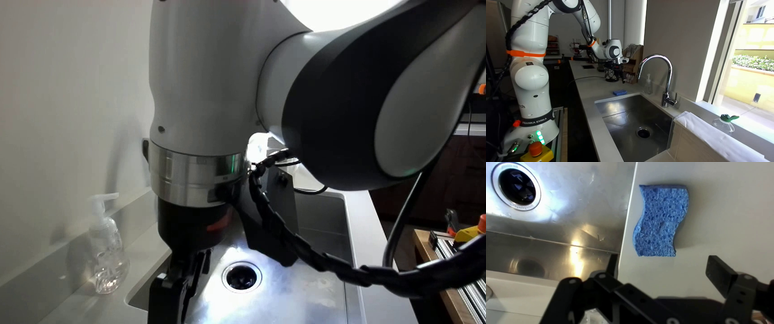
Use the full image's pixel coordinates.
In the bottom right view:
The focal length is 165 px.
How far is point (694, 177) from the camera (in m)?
0.221
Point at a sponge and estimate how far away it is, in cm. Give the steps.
Position in the image: (661, 220)
Edge pixels: (656, 256), (665, 184)
Span in the image = √((665 − 656)² + (256 − 184)²) = 73 px
True span ≈ 10.5 cm
Distance from the camera = focal length × true span ÷ span in the image = 165 × 10.5 ÷ 73 = 23.7 cm
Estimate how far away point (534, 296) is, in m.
0.350
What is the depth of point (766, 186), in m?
0.225
